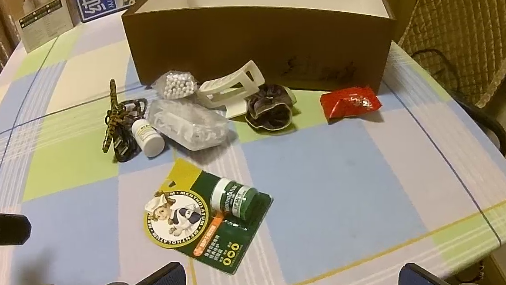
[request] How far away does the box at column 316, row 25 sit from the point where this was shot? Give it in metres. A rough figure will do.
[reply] 0.34 metres
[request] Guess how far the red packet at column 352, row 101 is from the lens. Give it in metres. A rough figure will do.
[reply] 0.37 metres
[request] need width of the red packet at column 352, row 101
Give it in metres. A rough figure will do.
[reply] 0.04 metres
